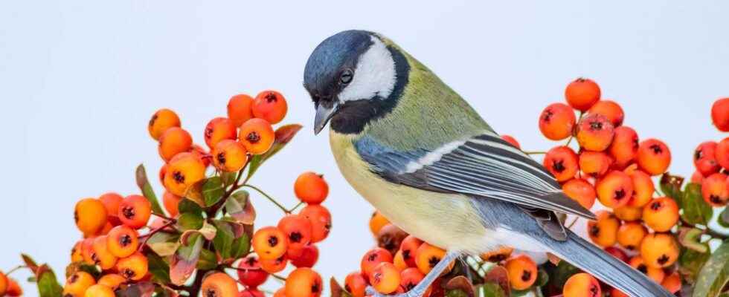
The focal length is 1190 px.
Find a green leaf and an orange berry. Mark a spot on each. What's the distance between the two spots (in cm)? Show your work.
Green leaf: at (185, 259), depth ≈ 32.5 cm
Orange berry: at (183, 173), depth ≈ 32.9 cm
Gap in the image plane ≈ 2.3 cm
Depth gap = 32.9 − 32.5 = 0.4 cm
Straight-line distance = √(gap in the image plane² + depth gap²) = √(2.3² + 0.4²) = 2.3 cm
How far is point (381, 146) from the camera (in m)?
0.385
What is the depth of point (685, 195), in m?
0.348
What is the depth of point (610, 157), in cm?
34.9
